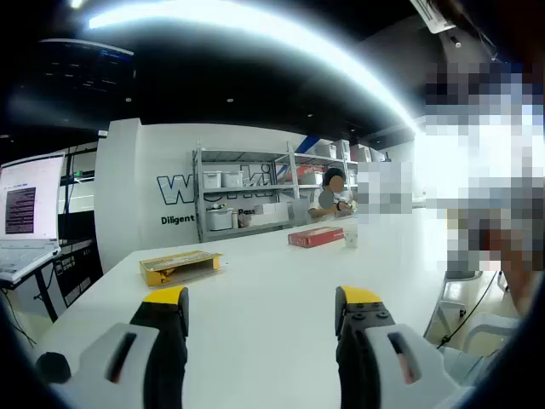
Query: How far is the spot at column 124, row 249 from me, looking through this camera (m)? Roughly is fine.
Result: 1.5 metres
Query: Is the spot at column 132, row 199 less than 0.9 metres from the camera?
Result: No
